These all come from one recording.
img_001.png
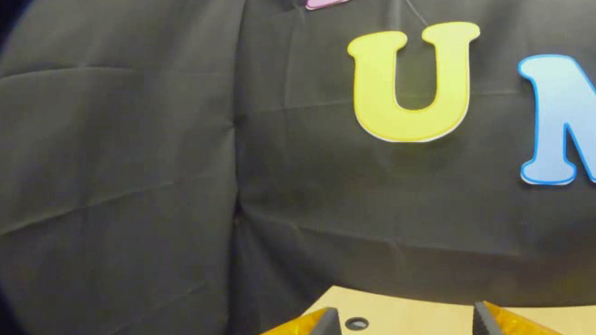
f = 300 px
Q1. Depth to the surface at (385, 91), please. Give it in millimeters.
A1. Depth: 697mm.

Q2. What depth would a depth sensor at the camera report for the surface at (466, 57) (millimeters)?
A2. 554mm or so.

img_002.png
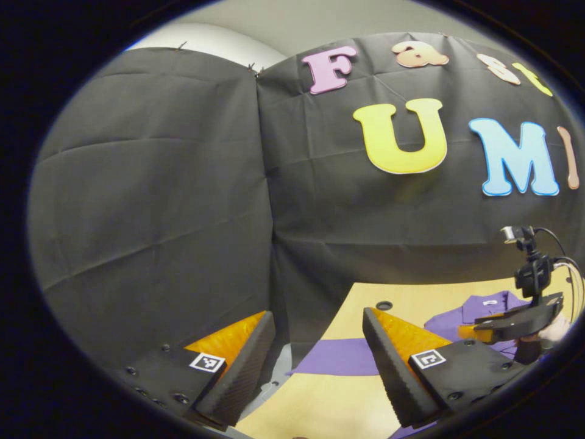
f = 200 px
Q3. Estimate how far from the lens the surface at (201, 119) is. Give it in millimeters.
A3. Maybe 716mm.

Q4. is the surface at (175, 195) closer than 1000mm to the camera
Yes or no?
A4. Yes

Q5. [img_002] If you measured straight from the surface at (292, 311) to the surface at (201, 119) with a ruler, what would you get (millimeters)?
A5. That's roughly 1249mm.

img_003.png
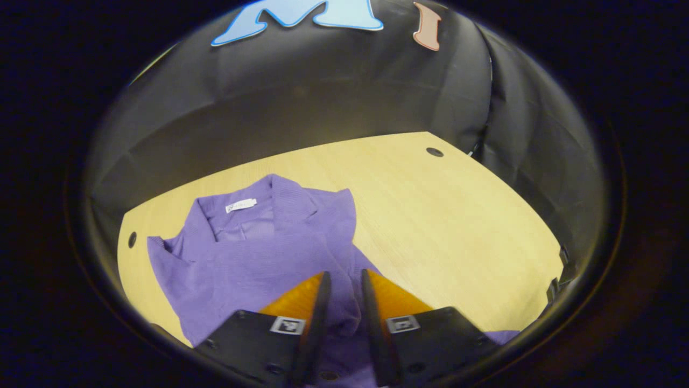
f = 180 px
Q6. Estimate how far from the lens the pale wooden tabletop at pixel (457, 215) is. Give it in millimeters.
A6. Close to 253mm.

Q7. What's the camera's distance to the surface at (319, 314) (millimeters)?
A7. Somewhere near 75mm.

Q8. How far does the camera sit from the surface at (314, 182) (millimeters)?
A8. Its depth is about 307mm.

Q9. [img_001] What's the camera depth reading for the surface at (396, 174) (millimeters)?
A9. That's 690mm.

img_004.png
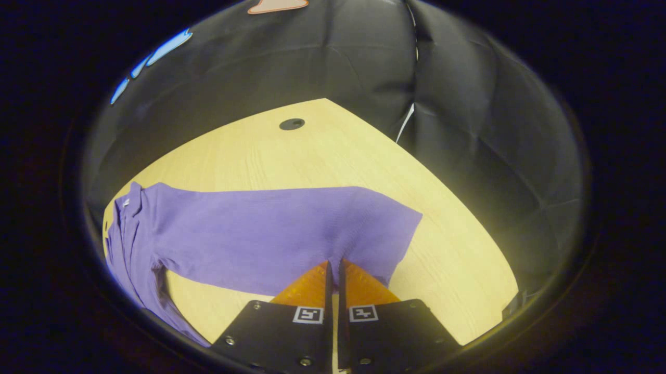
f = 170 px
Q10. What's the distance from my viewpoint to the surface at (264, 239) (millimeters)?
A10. Around 154mm.

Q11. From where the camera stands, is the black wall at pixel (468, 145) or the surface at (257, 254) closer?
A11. The surface at (257, 254) is nearer.

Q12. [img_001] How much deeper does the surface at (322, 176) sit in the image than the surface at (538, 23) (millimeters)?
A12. My estimate is 412mm.

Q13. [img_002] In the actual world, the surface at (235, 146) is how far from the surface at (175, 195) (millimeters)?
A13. approx 421mm

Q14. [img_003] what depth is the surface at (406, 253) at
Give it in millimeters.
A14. I'd say 204mm.

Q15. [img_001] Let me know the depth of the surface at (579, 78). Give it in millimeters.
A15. The depth is 375mm.

